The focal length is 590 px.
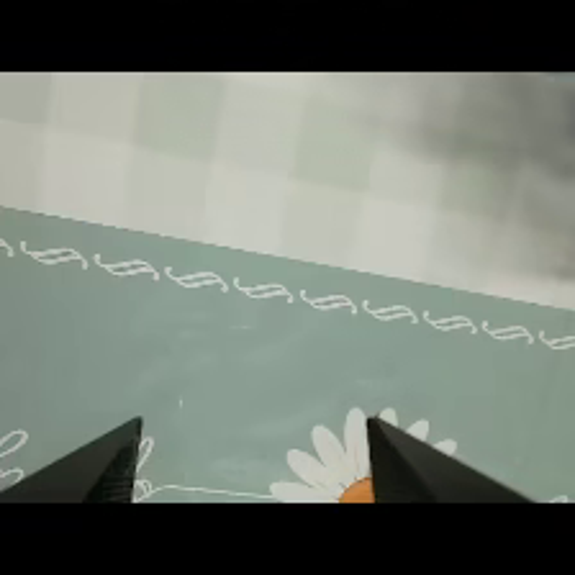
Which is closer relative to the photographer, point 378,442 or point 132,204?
point 378,442

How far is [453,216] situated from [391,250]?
0.037 meters

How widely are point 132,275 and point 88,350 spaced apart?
4.4 centimetres

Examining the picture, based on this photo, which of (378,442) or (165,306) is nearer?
(378,442)

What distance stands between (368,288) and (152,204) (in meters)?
0.121

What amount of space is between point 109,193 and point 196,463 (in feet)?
0.488

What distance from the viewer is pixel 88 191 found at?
28.5 centimetres

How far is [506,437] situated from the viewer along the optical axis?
34.2 cm

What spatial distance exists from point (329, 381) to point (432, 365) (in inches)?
2.31

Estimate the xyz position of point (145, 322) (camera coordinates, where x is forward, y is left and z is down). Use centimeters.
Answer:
(30.2, 5.3, 0.1)

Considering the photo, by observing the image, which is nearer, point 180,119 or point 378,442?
point 378,442

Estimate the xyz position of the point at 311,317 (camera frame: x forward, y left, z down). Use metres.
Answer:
(0.313, -0.033, -0.002)

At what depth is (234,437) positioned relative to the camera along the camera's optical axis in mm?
320

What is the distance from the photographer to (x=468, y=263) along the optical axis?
0.318 metres

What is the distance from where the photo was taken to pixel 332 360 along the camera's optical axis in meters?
0.319

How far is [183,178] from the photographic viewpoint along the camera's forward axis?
290 millimetres

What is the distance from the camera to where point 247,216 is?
298 mm

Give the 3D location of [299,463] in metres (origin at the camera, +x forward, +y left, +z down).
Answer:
(0.328, -0.028, 0.080)

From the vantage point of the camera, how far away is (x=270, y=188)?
29.6 centimetres

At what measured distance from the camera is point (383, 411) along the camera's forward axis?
328mm

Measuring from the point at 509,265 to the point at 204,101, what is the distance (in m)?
0.184
